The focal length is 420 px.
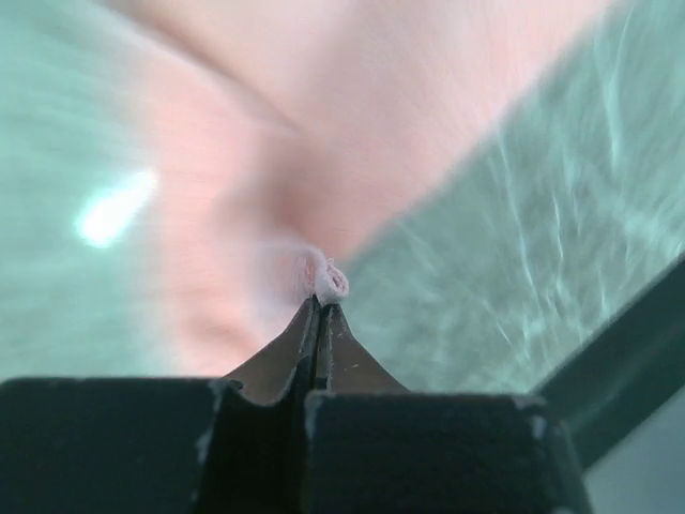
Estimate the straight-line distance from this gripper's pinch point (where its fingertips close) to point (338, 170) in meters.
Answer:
0.124

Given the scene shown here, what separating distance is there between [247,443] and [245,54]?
0.221 m

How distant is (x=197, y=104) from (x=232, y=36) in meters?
0.039

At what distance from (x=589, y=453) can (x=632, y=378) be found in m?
0.082

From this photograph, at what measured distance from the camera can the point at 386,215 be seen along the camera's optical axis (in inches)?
10.49

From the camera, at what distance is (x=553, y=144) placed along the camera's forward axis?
271 millimetres

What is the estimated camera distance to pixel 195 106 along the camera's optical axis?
0.735ft

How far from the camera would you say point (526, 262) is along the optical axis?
0.981ft

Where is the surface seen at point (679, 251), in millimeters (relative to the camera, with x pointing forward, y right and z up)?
(322, 263, 7)

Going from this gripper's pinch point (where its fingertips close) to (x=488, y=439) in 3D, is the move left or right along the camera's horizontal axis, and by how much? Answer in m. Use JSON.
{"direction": "right", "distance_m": 0.017}

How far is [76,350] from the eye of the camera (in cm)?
25.9

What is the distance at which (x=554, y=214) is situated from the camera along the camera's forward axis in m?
0.289

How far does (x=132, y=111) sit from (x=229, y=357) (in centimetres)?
16.0

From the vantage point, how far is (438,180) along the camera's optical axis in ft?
0.868

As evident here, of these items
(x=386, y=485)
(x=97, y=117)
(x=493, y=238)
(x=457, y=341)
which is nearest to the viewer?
(x=386, y=485)

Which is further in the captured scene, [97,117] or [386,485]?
[97,117]

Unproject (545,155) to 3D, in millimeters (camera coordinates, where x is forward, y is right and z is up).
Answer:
(272, 134, 68)

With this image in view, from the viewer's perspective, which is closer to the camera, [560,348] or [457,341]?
[457,341]

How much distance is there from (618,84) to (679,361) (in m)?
0.250

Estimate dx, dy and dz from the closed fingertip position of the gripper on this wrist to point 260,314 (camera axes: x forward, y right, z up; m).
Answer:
(0.124, -0.046, -0.018)

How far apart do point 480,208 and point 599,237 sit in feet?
0.335

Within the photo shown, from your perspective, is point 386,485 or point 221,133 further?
point 221,133

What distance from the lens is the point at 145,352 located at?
26.9cm

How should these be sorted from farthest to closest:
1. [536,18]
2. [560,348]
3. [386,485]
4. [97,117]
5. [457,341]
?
[560,348], [457,341], [536,18], [97,117], [386,485]

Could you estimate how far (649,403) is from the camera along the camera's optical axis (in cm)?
37.1

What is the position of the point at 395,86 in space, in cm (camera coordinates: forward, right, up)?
(24.0, 3.1, 10.0)

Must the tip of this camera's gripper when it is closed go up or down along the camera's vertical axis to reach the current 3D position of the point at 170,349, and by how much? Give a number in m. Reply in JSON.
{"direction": "down", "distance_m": 0.041}
